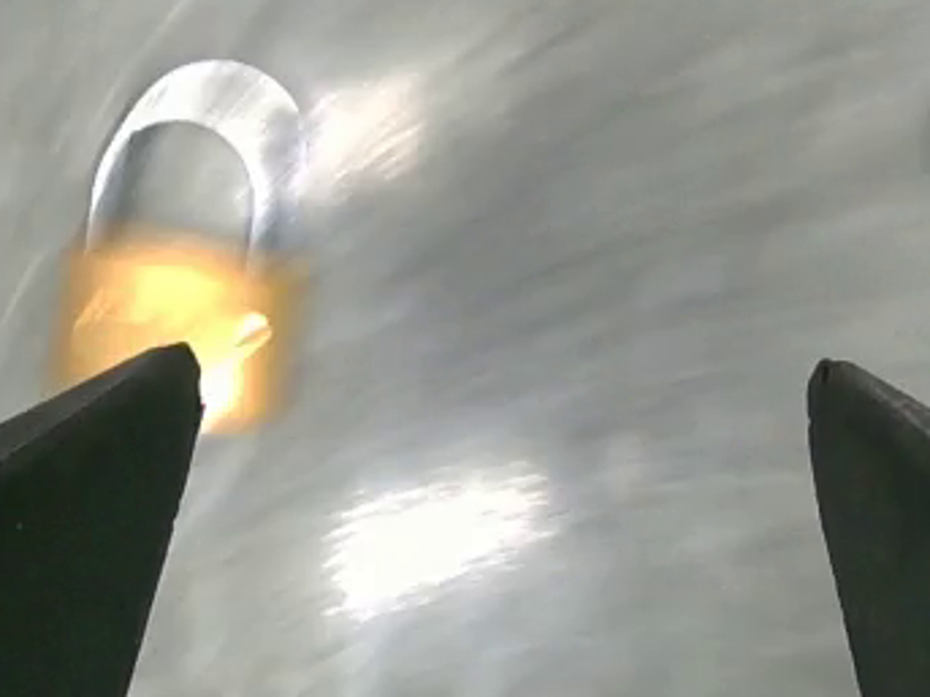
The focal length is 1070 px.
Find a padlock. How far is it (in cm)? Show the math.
Position in the image: (147, 288)
Edge pixels: (85, 228), (302, 258)
Size in the image = sqrt((302 - 85)^2 + (258 - 228)^2) = 219 px
True size: about 6.7 cm
Depth = focal length * true size / size in the image = 1070 * 6.7 / 219 = 32.7 cm
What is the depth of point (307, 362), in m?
0.336
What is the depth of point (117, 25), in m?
0.321
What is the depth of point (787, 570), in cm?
35.5
